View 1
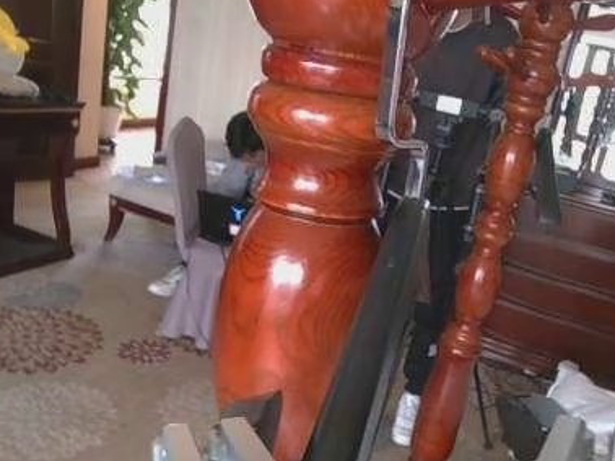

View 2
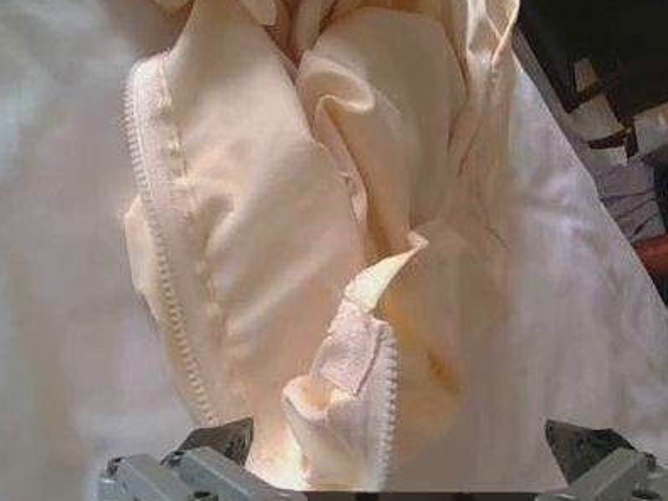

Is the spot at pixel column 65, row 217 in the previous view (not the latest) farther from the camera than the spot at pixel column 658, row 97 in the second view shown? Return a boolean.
False
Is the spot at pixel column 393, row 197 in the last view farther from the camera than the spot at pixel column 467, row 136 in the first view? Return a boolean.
False
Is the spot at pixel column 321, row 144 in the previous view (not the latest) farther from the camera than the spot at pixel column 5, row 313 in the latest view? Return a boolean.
True
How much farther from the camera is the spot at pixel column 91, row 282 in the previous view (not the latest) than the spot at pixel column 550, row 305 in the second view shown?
2.58 m
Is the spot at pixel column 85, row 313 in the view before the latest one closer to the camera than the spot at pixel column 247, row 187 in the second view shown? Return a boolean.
False
